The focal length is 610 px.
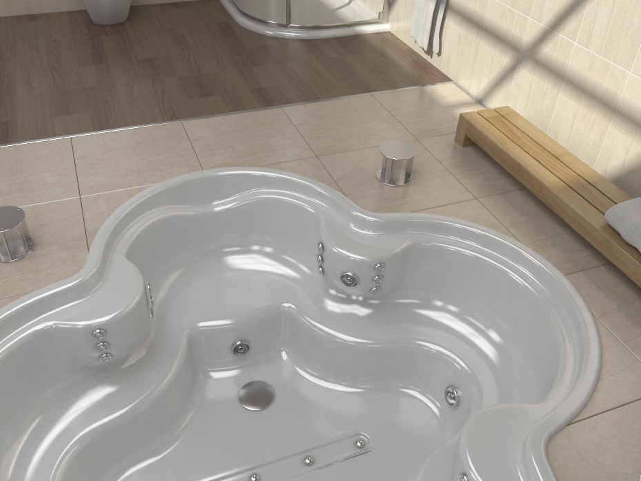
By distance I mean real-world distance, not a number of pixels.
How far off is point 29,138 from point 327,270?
58.2 inches

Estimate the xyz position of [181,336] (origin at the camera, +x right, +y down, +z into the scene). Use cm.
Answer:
(-54, 37, 236)

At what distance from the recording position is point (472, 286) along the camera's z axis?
238 centimetres

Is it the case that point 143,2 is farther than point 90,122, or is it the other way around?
point 143,2

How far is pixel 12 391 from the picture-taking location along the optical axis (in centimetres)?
191

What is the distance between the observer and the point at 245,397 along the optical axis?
2440 millimetres

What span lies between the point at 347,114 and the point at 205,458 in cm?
171

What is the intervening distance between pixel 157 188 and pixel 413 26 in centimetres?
193

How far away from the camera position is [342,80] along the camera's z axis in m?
3.31

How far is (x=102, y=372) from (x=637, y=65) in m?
2.23

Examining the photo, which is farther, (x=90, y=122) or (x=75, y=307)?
(x=90, y=122)

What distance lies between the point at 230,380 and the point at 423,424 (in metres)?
0.79

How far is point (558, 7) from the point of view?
2549 millimetres

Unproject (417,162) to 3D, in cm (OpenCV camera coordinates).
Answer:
(43, -35, 269)

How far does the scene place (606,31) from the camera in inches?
92.6

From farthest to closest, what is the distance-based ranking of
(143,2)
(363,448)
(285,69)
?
(143,2)
(285,69)
(363,448)

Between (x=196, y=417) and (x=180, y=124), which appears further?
(x=180, y=124)

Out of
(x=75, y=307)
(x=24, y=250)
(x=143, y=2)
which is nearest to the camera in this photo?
(x=75, y=307)

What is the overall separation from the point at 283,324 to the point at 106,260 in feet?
2.58

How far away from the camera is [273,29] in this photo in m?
3.77

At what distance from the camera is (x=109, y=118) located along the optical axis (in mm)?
2874

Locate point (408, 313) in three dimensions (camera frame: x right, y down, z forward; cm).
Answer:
(36, 30, 249)

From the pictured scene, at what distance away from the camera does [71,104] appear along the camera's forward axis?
296 cm
